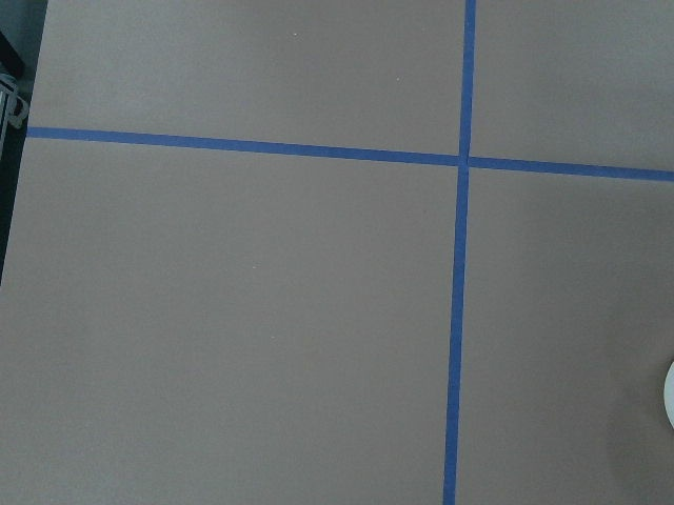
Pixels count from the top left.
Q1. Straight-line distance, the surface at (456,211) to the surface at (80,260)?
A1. 327 mm

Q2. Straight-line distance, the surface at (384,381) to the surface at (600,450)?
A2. 183 mm

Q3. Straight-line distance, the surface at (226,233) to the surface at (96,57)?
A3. 207 mm

